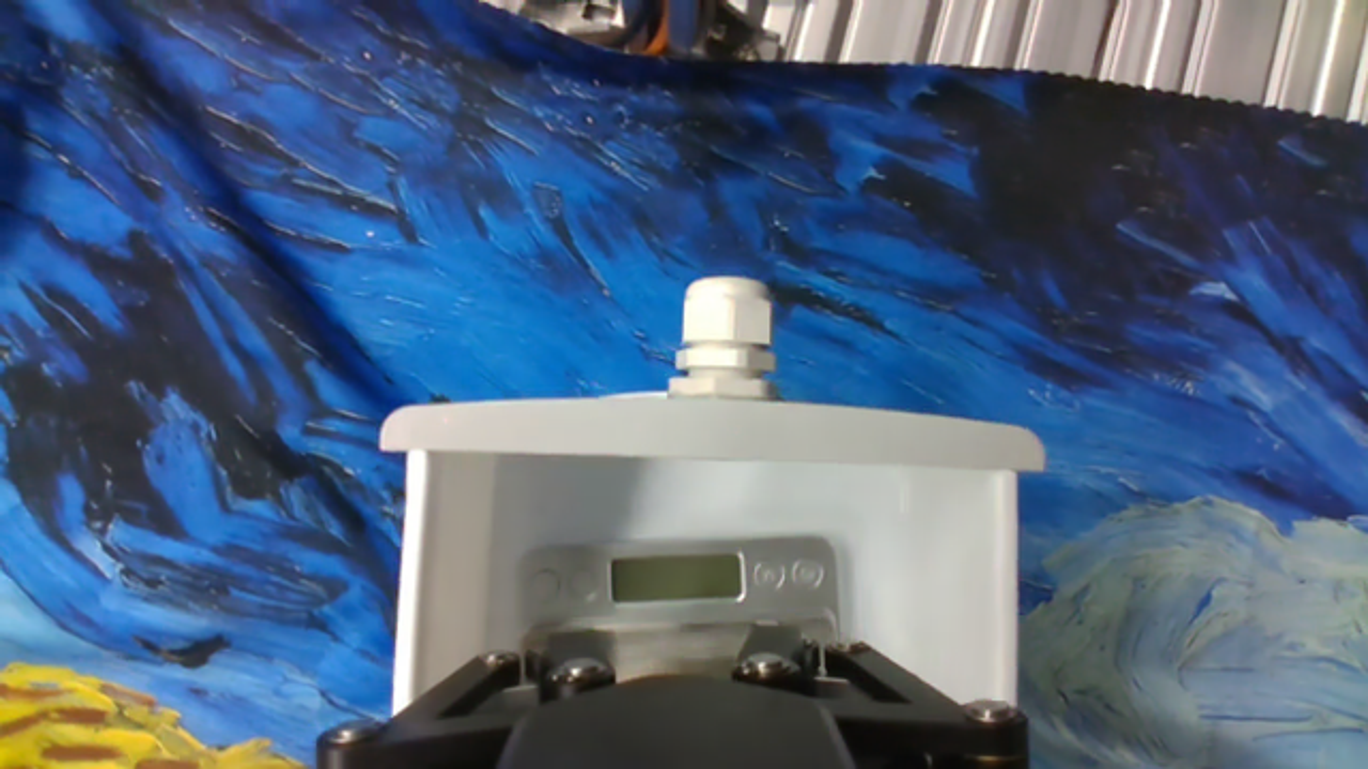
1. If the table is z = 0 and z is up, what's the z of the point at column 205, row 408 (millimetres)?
0 mm.
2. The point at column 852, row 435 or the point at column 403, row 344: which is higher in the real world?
The point at column 852, row 435.
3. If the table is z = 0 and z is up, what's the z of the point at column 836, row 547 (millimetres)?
111 mm.
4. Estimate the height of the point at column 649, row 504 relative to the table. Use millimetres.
109 mm.
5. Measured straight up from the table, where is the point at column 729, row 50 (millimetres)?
18 mm.
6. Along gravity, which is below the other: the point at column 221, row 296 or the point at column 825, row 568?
The point at column 221, row 296.
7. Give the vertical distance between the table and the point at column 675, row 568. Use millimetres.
115 mm.
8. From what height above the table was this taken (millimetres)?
430 mm.
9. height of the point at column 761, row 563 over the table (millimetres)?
115 mm.
